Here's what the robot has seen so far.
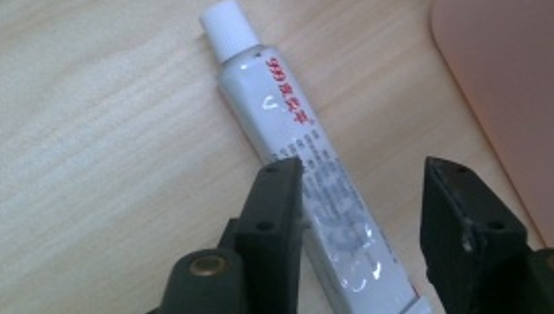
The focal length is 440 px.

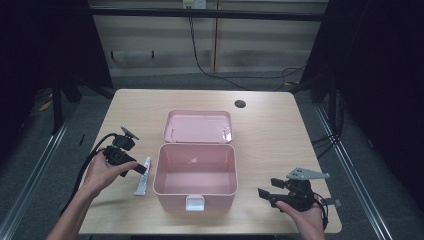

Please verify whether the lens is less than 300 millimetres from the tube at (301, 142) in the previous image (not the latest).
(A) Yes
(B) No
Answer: (A)
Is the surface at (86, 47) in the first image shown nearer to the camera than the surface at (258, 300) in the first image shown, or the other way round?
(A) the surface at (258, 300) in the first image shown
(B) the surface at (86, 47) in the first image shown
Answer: (A)
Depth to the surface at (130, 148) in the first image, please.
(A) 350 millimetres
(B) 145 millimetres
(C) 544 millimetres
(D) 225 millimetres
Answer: (B)
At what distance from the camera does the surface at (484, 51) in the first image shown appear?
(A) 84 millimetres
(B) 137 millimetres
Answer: (B)
